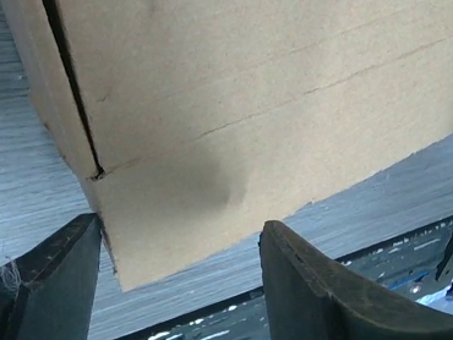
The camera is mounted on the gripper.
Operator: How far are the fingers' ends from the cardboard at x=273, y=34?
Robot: 0.062 m
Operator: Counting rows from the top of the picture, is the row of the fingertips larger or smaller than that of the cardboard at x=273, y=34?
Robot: larger
